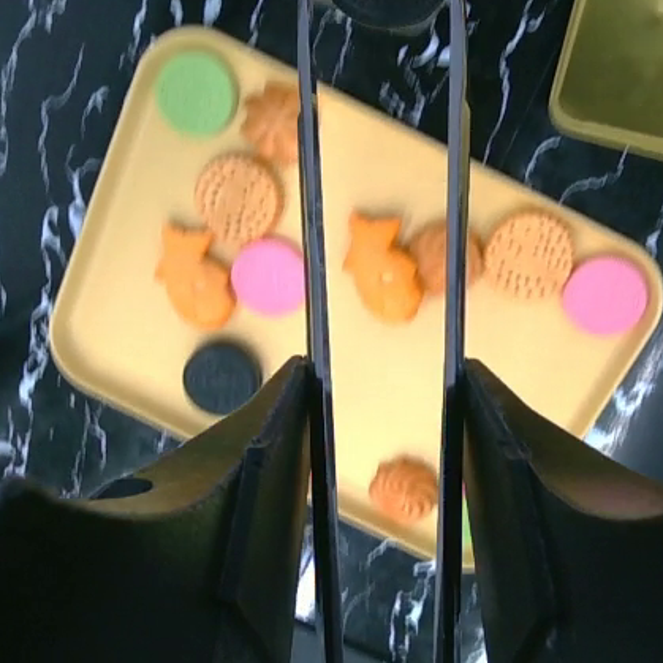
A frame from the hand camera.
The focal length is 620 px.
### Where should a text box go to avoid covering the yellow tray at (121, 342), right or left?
right

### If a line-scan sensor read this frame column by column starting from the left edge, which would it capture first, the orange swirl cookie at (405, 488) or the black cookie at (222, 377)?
the black cookie

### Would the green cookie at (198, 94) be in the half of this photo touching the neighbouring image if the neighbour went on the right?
no

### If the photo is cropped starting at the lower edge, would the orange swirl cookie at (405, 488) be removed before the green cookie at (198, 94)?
yes

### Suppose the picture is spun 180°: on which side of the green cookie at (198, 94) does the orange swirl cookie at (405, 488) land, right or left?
left

